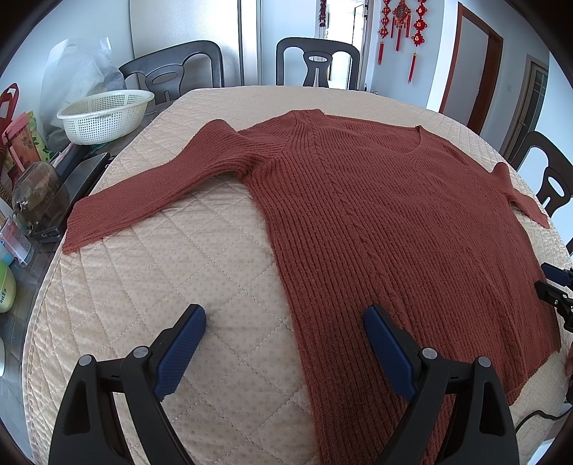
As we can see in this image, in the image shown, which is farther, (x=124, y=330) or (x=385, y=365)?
(x=124, y=330)

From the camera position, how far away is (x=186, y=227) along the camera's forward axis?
0.163 metres

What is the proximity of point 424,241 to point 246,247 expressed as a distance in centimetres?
13.3

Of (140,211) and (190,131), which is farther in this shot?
(190,131)

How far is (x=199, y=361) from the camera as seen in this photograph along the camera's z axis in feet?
0.335

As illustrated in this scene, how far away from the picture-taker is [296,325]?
10.9cm

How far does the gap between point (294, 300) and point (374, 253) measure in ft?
0.202

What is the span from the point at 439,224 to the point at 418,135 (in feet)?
0.821

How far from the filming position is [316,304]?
0.116 meters

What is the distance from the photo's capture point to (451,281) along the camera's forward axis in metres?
0.120

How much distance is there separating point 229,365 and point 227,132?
0.698ft

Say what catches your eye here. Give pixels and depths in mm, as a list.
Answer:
- quilted beige tabletop (179, 286): 131 mm

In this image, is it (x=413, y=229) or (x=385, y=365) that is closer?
(x=385, y=365)

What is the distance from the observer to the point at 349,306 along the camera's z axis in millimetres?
115

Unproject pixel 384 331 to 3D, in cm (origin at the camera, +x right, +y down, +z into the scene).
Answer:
(4.4, 3.8, 8.4)

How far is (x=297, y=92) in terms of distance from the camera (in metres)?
0.440

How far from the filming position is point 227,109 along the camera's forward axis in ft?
1.133

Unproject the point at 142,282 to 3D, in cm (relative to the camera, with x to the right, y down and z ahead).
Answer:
(-9.8, 2.6, 13.0)
